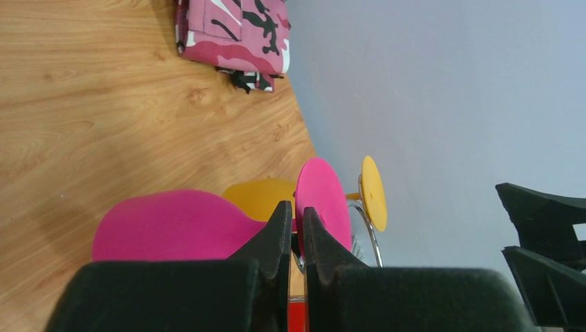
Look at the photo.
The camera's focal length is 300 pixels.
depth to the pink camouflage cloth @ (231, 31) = 46.5 centimetres
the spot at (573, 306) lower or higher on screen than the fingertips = lower
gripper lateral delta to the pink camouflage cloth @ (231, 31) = 11.2 centimetres left
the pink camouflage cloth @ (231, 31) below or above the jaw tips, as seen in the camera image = above
